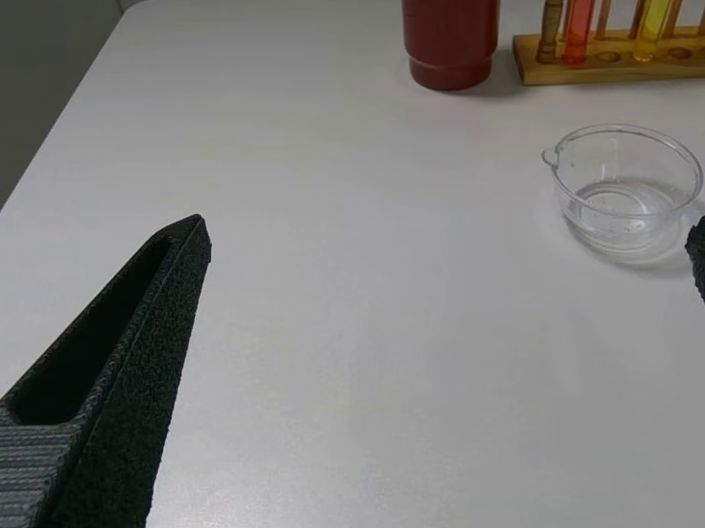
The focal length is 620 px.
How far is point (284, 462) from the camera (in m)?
0.296
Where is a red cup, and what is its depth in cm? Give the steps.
Location: (450, 10)
Edge pixels: (403, 18), (498, 18)
Size in pixels = 498 - 403 = 95 px
Physical size ≈ 7.3 cm
Distance = focal length · physical size / size in pixels = 620 · 7.3 / 95 = 47.6 cm
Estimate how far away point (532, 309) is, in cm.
35.1
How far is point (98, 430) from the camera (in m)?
0.077
